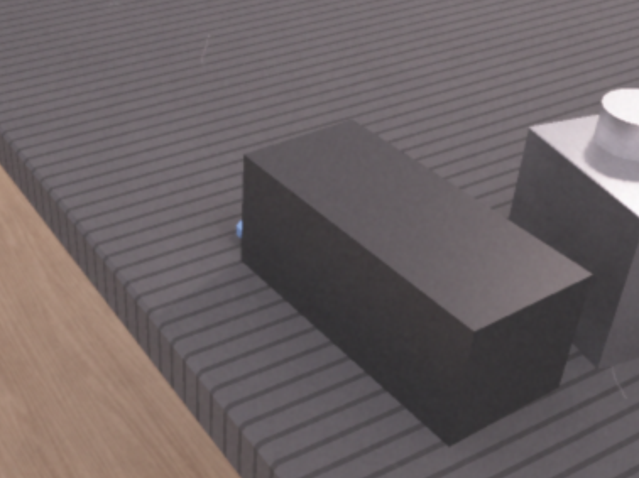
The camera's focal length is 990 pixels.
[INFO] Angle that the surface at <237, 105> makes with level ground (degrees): 0
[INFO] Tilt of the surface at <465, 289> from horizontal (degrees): 0
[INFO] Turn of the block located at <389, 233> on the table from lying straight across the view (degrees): 52
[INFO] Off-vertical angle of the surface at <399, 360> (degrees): 0
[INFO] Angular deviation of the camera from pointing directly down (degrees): 55
